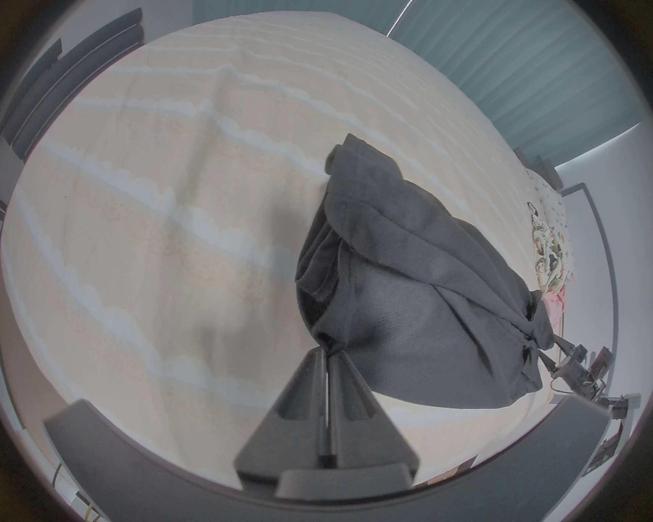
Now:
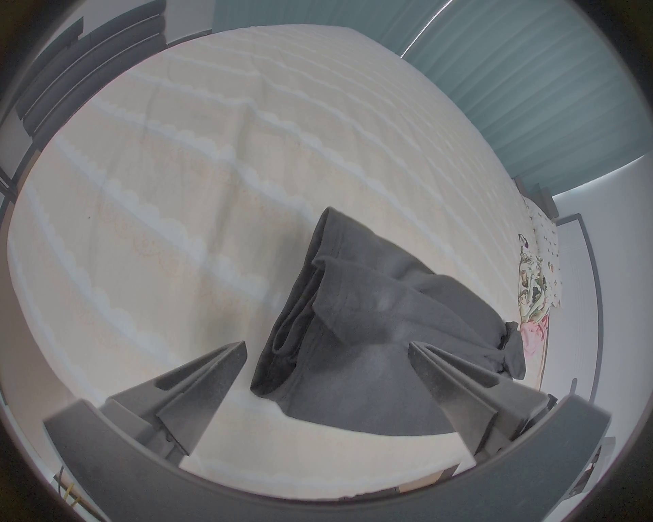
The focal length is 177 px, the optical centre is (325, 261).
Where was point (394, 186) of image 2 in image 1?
[395, 137]
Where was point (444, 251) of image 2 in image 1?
[458, 207]
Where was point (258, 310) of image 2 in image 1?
[240, 271]
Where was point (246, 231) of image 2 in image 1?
[225, 180]
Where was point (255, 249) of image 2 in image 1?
[235, 198]
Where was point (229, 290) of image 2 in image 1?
[203, 248]
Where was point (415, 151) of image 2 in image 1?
[412, 109]
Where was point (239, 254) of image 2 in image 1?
[217, 204]
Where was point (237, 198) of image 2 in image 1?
[215, 148]
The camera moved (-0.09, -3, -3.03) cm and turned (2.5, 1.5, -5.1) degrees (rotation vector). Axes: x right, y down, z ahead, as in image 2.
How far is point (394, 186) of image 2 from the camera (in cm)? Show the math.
In image 1: (395, 137)
Lens distortion: too large to triangulate
Estimated depth ~ 20.1 cm
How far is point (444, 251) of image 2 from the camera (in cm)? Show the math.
In image 1: (458, 207)
Lens distortion: too large to triangulate
Estimated depth ~ 21.6 cm
